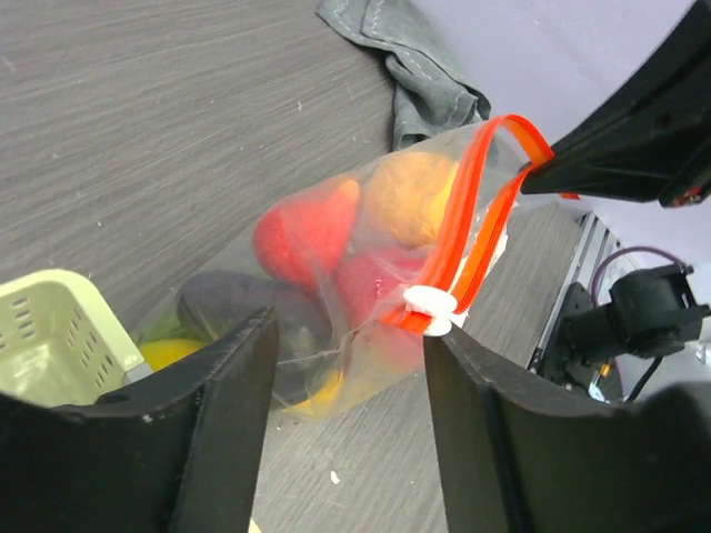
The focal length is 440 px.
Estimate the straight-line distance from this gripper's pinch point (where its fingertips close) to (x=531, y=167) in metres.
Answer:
0.170

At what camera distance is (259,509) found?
29.2cm

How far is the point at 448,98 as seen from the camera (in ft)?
1.867

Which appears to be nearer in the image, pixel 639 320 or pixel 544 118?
pixel 639 320

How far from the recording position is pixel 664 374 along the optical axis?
0.648 meters

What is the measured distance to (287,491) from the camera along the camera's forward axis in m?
0.306

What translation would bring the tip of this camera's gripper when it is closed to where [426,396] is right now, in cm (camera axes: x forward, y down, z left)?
(25.5, 10.3, -6.7)

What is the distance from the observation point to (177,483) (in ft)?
0.215

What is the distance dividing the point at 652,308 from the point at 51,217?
549mm

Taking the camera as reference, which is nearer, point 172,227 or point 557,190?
point 557,190

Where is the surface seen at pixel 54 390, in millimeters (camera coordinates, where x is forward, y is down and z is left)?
(261, 74, 183)

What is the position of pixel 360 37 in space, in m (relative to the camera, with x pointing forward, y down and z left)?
(0.611, -0.327, -0.006)

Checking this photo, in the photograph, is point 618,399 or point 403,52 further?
point 403,52

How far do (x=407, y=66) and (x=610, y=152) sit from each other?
0.430 m

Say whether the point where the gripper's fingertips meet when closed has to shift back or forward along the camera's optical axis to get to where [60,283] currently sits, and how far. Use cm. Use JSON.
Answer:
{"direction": "forward", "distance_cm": 6.3}

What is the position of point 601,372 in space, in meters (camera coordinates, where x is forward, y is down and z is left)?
(0.564, 0.136, -0.321)

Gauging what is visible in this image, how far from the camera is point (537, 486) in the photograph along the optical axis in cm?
6.1

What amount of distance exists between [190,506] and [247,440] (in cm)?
3.3

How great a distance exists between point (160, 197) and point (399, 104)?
0.347 metres

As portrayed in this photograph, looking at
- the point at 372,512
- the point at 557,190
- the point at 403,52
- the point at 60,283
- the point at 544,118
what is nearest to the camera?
the point at 60,283

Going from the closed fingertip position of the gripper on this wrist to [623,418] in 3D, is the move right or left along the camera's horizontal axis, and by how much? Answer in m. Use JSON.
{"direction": "right", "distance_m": 0.029}

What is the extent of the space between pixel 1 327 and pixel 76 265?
84 millimetres

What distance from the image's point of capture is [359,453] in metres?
0.346

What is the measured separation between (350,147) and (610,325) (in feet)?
1.199

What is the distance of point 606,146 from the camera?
9.24 inches

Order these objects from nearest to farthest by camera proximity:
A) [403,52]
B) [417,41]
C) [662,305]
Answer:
[662,305] < [403,52] < [417,41]

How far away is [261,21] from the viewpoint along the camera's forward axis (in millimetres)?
521
